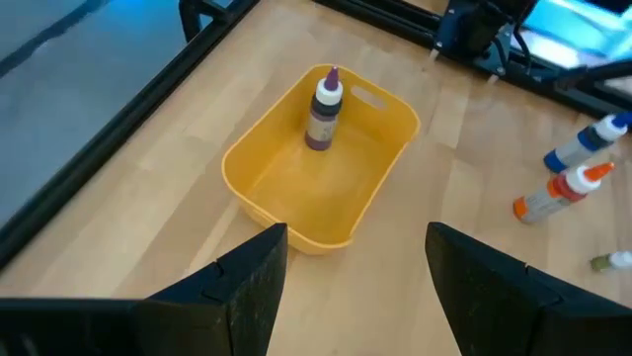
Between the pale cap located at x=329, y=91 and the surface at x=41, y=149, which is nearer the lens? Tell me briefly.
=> Going with the pale cap located at x=329, y=91.
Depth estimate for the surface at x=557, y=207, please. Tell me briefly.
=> Estimated at 37.0 centimeters.
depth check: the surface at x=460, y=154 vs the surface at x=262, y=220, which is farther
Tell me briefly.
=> The surface at x=460, y=154, by depth.
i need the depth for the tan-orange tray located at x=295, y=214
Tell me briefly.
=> I'd estimate 36.6 centimeters.
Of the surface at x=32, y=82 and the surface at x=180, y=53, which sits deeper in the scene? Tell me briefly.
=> It would be the surface at x=32, y=82.
